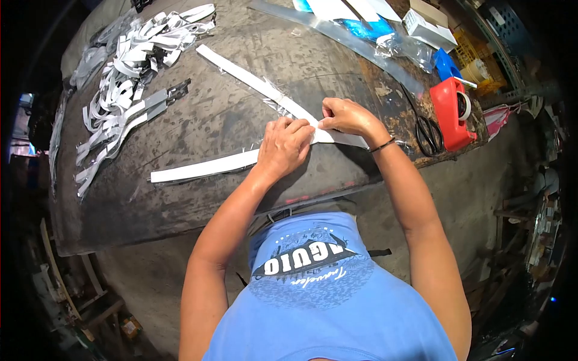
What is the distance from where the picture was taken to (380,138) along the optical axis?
11.30 inches

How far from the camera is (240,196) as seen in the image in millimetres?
331

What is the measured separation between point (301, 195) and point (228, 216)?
16.1cm

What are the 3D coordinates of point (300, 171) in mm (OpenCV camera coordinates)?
(20, -27, 398)

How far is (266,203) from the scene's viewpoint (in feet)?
1.293

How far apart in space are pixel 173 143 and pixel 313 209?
0.400 meters

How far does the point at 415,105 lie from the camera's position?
15.56 inches

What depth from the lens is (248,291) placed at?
234 mm

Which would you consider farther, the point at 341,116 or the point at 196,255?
the point at 341,116

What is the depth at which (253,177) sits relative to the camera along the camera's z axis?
1.132 feet

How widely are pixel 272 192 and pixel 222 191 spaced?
113 millimetres

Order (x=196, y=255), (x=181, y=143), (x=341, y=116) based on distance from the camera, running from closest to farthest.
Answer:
(x=196, y=255) → (x=341, y=116) → (x=181, y=143)

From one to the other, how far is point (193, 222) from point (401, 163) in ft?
1.452

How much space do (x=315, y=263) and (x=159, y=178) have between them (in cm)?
41.2

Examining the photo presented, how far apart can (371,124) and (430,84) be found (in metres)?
0.395

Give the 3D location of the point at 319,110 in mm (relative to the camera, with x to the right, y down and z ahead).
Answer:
(66, -173, 408)

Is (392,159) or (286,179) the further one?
(286,179)

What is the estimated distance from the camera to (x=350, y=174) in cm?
39.7

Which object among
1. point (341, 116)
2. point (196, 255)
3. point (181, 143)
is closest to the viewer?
point (196, 255)

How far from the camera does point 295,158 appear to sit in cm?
35.1

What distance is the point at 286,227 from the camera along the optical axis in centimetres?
41.5

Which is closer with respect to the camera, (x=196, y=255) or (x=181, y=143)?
(x=196, y=255)

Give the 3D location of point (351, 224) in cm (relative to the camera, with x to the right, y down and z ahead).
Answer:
(15.4, 10.5, 44.9)
